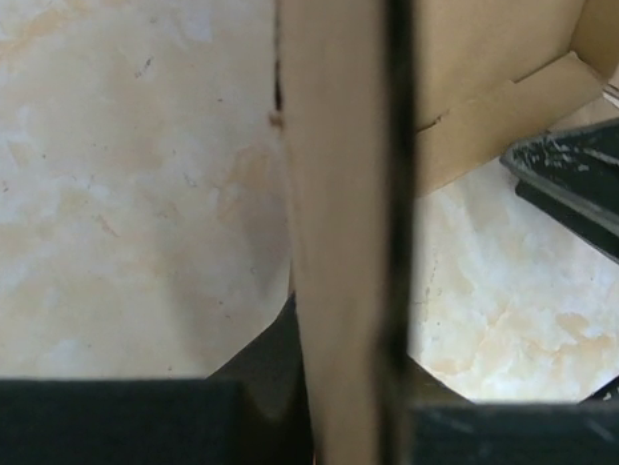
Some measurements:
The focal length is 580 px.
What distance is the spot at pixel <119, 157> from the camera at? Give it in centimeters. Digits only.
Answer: 23.1
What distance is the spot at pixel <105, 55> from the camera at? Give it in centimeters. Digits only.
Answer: 23.3
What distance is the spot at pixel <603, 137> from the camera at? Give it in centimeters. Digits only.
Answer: 24.9
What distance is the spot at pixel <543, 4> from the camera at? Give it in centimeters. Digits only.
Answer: 26.7
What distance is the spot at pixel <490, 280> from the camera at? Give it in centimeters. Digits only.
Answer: 31.5
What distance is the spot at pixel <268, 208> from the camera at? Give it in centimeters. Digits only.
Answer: 25.8
